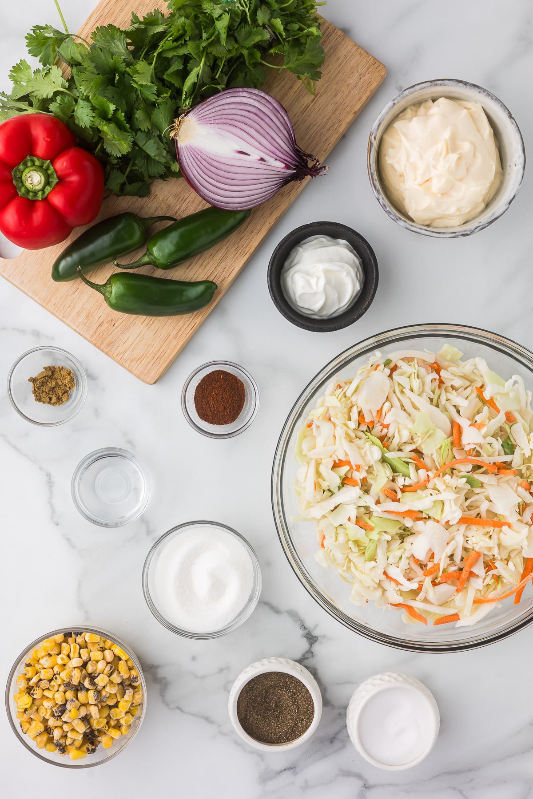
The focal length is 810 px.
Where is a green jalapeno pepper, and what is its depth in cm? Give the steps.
Pixel: (153, 295)
Opposite edges: (84, 282), (212, 298)
Size in the image = sqrt((212 - 84)**2 + (298 - 282)**2) = 129 px
True size ~ 9.2 cm
Depth = focal length * true size / size in the image = 810 * 9.2 / 129 = 57.8 cm
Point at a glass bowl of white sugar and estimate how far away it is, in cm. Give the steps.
Pixel: (201, 579)
Opposite edges: (142, 577), (260, 583)
Size in the image = sqrt((260 - 142)**2 + (583 - 577)**2) = 118 px
True size ~ 8.9 cm
Depth = focal length * true size / size in the image = 810 * 8.9 / 118 = 61.1 cm
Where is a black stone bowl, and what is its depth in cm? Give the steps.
Pixel: (356, 303)
Opposite edges: (267, 279), (378, 273)
Size in the image = sqrt((378 - 267)**2 + (279 - 273)**2) = 111 px
True size ~ 7.9 cm
Depth = focal length * true size / size in the image = 810 * 7.9 / 111 = 57.6 cm
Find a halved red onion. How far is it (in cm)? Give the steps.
Pixel: (240, 148)
Opposite edges: (173, 134), (326, 168)
Size in the image = sqrt((326 - 173)**2 + (168 - 134)**2) = 157 px
True size ~ 10.8 cm
Depth = focal length * true size / size in the image = 810 * 10.8 / 157 = 55.7 cm
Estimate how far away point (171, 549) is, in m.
0.614
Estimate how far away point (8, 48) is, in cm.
59.8
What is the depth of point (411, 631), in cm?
57.8
